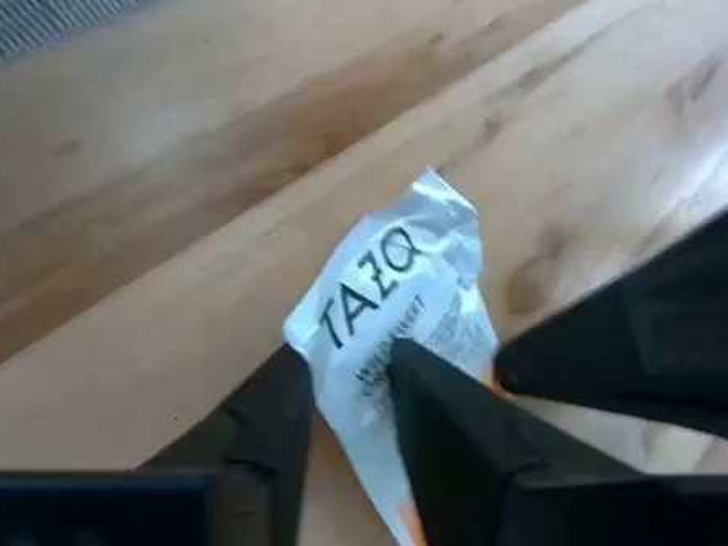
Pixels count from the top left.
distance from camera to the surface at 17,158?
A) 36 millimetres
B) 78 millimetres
B) 78 millimetres
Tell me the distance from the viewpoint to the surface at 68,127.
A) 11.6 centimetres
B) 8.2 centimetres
B) 8.2 centimetres
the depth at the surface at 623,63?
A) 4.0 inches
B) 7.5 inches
B) 7.5 inches
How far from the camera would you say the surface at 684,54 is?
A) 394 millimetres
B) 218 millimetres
B) 218 millimetres
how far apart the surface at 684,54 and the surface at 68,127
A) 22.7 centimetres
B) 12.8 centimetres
A) 22.7 centimetres
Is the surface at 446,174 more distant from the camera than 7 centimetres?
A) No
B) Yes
B) Yes
